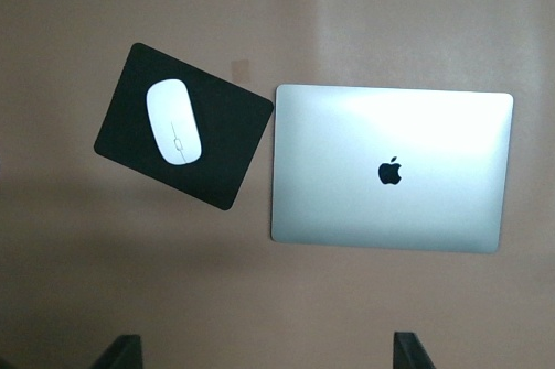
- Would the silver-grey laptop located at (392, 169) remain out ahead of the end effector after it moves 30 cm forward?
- Yes
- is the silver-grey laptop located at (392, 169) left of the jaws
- No
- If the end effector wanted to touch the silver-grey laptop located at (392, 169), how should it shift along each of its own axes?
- Right: 13.4 cm, then up: 4.3 cm, then forward: 40.0 cm
